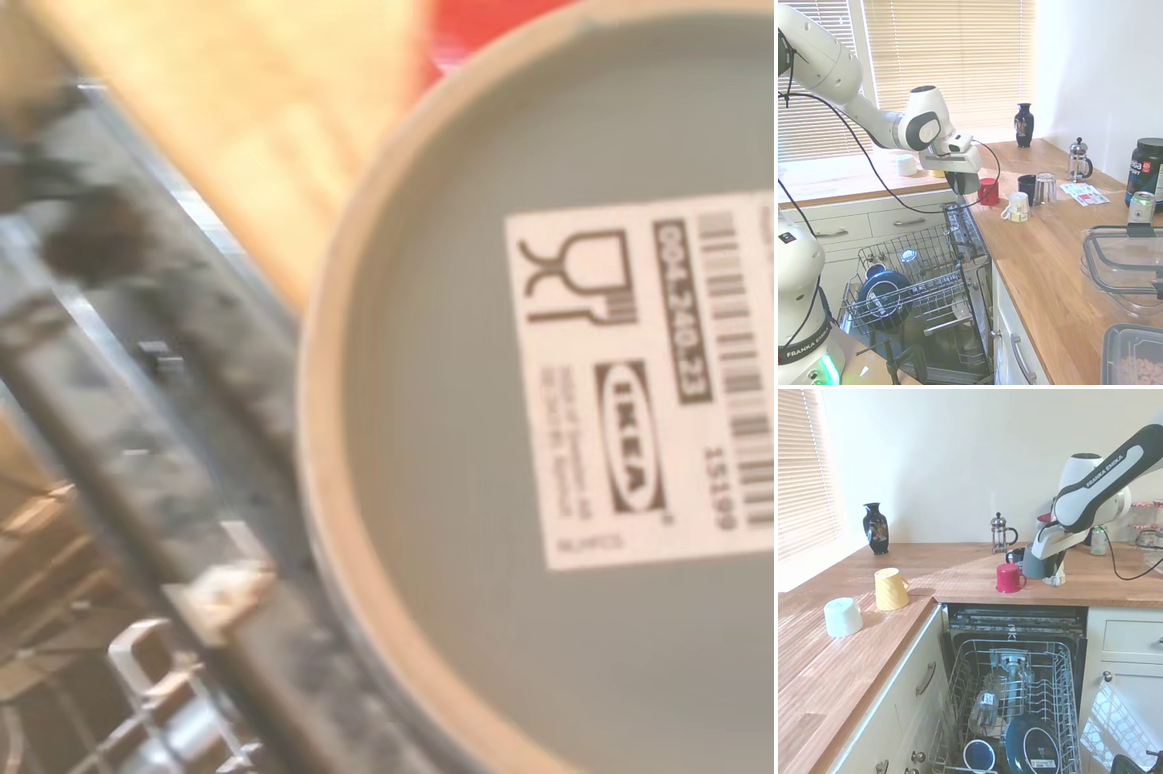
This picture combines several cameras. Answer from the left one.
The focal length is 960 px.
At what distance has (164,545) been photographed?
355mm

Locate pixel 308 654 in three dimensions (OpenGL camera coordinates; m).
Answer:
(-0.027, -0.093, -0.338)

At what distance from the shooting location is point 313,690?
335 millimetres

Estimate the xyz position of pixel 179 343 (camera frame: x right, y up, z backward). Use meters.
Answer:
(-0.077, 0.016, -0.366)

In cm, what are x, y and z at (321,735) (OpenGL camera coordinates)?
(-2.2, -11.9, -33.1)

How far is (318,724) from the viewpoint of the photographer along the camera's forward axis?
0.332 m

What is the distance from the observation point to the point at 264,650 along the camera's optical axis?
340 mm

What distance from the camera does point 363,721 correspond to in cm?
33.0

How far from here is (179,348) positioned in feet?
1.201

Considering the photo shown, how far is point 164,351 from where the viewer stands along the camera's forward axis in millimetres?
367

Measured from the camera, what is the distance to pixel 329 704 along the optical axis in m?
0.333

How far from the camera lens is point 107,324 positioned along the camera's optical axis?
14.64 inches
